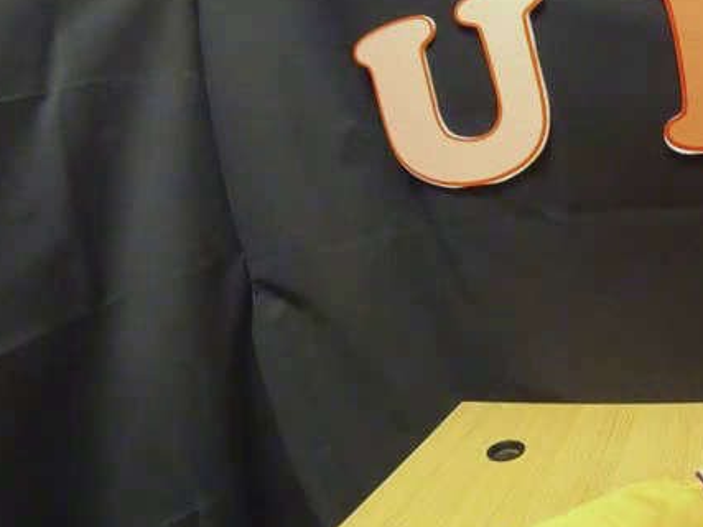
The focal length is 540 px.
the point at 106,234 or the point at 226,65 farther away:
The point at 226,65
extra camera distance the point at 252,300 compared to the point at 170,442:
6.9 in
the point at 692,223 depth (from camera):
21.1 in
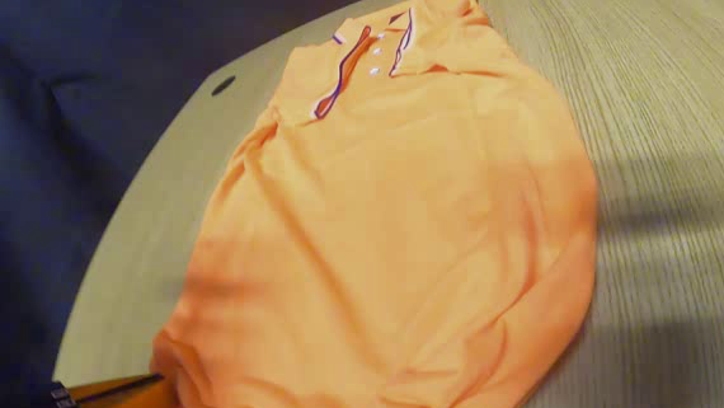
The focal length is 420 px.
the point at 217,151 or the point at 389,303 farther away:
The point at 217,151
extra camera distance the point at 502,22 compared to the point at 609,407:
9.2 in
the point at 438,115 depth (from camera):
10.6 in
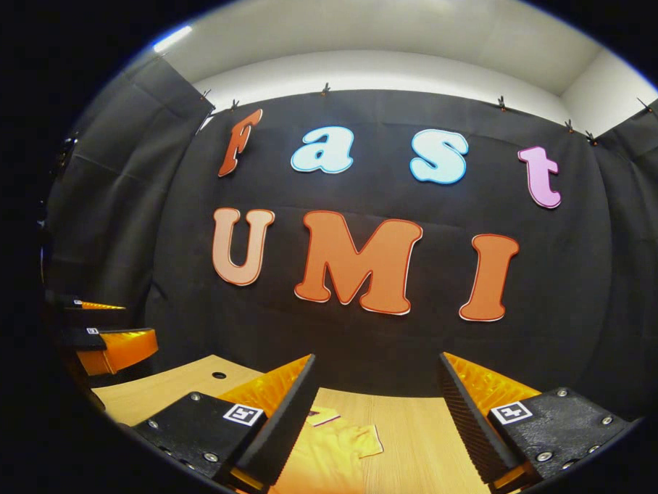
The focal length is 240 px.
the point at 216,171 or the point at 525,251 farther away:
The point at 216,171
the point at 316,141 depth (from camera):
29.0 in
